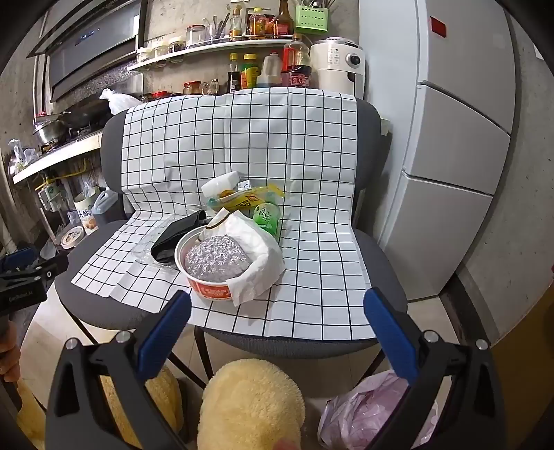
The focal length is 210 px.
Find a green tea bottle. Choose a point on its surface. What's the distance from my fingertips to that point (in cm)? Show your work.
Where the fingertips would meet: pixel (278, 292), depth ≈ 12.9 cm
Green tea bottle: pixel (267, 215), depth ≈ 46.9 cm
Ahead = object depth − fingertip depth = 46.9 − 12.9 = 34.0 cm
Right of the fingertips ≈ -2.1 cm
Down from the fingertips ≈ -7.7 cm
Distance = √(ahead² + right² + down²) = √(34.0² + (-2.1)² + (-7.7)²) = 34.9 cm
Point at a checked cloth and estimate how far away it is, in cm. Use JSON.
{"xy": [312, 277], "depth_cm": 40.5}
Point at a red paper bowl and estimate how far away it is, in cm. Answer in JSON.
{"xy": [211, 291], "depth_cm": 30.5}
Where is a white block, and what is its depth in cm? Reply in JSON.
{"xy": [222, 182], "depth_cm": 45.0}
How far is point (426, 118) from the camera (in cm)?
38.2
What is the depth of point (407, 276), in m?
0.737
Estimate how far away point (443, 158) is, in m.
0.440
